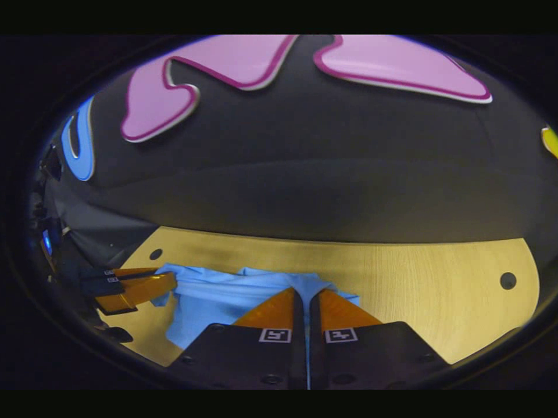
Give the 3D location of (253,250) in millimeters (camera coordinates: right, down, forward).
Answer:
(-58, 100, 370)

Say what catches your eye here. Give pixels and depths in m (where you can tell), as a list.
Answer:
- table (425, 278): 0.211 m
- shirt (210, 293)

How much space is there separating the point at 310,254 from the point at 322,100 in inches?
11.99

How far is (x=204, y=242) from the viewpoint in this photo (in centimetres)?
41.8

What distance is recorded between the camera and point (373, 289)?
0.786 ft

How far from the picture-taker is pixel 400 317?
0.173 metres

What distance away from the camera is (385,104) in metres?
0.097

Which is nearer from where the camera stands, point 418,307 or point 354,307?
point 354,307

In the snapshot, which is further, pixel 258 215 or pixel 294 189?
pixel 258 215

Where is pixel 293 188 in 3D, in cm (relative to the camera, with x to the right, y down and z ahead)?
(1.8, -2.9, 22.5)

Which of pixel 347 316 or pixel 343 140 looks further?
pixel 343 140

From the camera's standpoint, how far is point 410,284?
0.718ft

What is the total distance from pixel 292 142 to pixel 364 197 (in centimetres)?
12.0

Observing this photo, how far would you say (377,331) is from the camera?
0.173 ft

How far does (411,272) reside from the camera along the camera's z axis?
0.237 m

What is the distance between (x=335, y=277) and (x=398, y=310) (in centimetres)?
14.1

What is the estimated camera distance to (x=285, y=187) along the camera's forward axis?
8.93 inches

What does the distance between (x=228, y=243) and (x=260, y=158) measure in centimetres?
27.9
